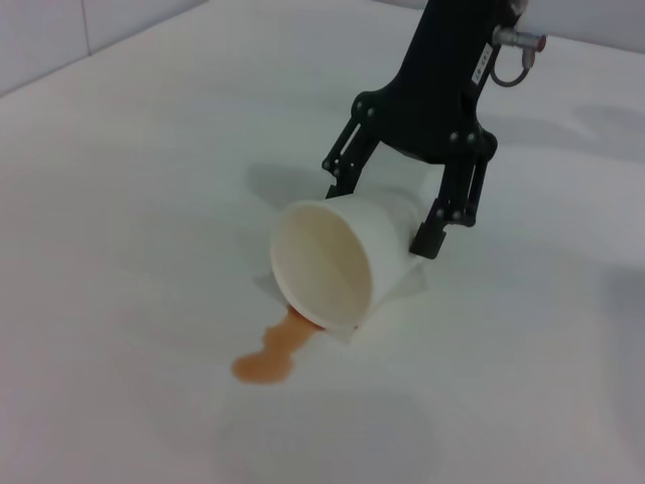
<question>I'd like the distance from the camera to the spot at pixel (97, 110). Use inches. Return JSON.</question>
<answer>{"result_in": 20.9}</answer>
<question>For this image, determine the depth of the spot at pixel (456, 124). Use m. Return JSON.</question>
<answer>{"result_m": 0.338}</answer>
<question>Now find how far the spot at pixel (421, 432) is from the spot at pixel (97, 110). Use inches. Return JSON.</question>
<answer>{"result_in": 15.4}</answer>
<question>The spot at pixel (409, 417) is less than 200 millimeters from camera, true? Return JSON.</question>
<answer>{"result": false}</answer>
